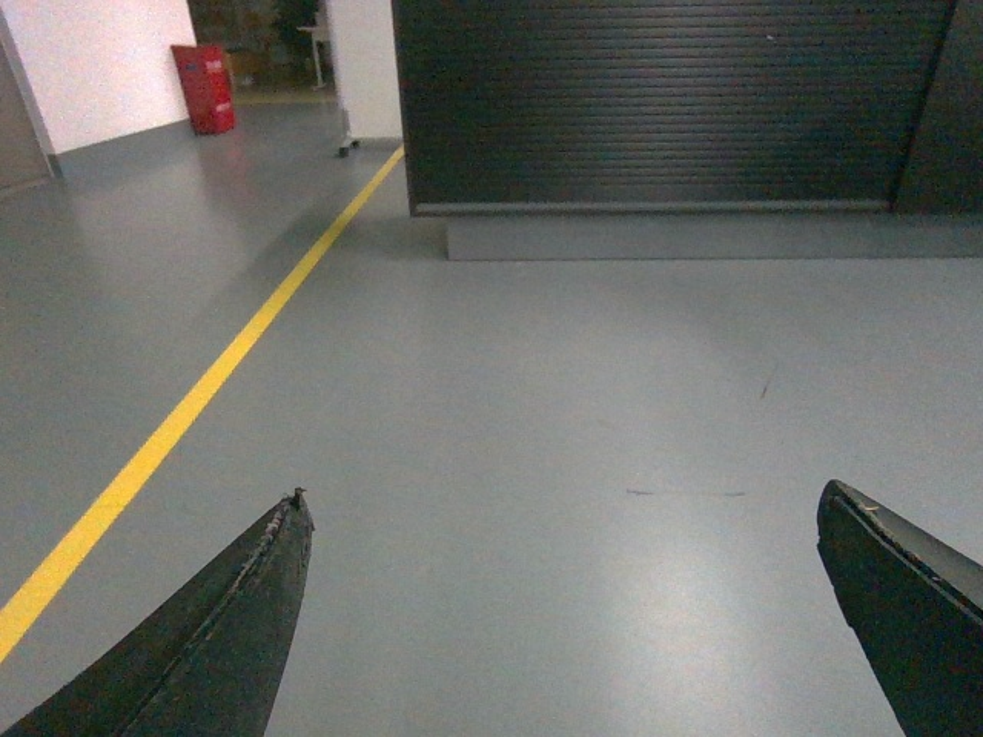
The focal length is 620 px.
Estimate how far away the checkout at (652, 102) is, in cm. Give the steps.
Real size ≈ 125.6 cm
Endpoints: (401, 102), (917, 102)
Size in pixels = 917 - 401 = 516 px
Depth = focal length * real size / size in pixels = 620 * 125.6 / 516 = 150.9 cm
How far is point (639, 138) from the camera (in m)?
1.559
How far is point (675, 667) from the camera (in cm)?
68.9
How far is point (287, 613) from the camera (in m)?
0.090
